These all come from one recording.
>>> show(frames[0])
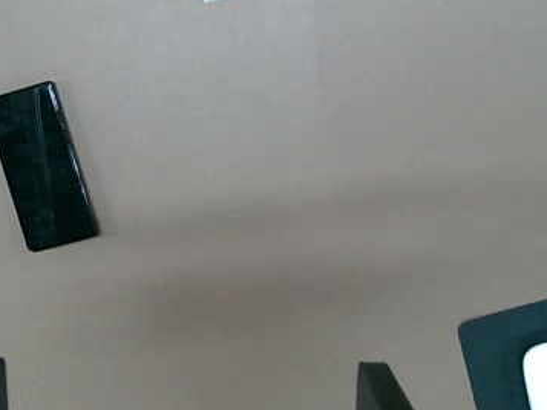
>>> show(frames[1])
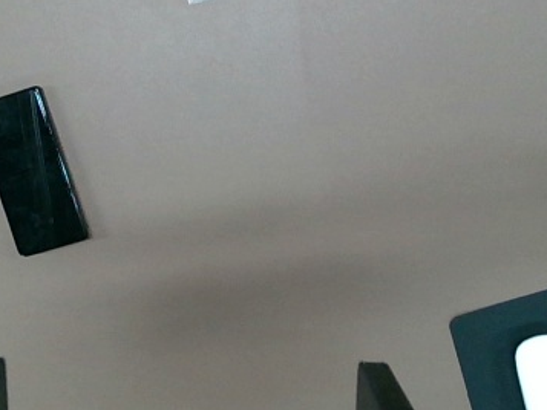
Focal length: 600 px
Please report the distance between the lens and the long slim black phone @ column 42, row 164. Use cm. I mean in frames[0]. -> 55.3
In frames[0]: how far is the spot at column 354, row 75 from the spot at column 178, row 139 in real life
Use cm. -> 17.9
